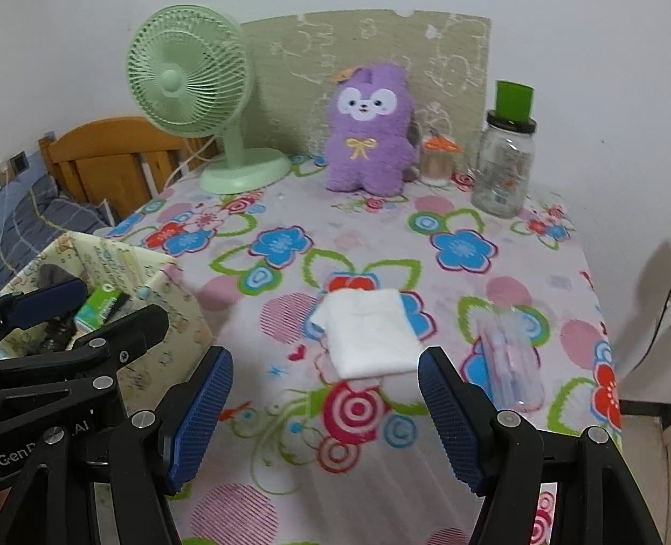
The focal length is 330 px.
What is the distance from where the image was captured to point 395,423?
223mm

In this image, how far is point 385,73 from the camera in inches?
18.00

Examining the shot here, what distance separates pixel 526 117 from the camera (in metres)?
0.339

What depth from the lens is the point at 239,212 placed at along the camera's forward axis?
0.472 meters

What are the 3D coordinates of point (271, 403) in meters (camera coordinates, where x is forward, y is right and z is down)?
(0.241, -0.049, 0.102)

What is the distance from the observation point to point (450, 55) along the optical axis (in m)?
0.426

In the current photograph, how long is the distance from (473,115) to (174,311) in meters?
0.521

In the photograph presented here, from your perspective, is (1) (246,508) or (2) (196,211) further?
(2) (196,211)

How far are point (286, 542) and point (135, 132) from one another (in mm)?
904

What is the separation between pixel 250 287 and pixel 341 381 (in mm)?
148

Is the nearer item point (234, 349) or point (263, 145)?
point (234, 349)

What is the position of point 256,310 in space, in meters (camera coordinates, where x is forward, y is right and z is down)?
(0.317, -0.077, 0.038)

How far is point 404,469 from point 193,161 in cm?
72.4

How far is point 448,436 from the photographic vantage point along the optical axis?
3.34 inches

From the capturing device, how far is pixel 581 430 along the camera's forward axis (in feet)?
0.626

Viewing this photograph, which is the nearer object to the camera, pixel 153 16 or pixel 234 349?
pixel 234 349

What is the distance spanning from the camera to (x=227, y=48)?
34.3cm
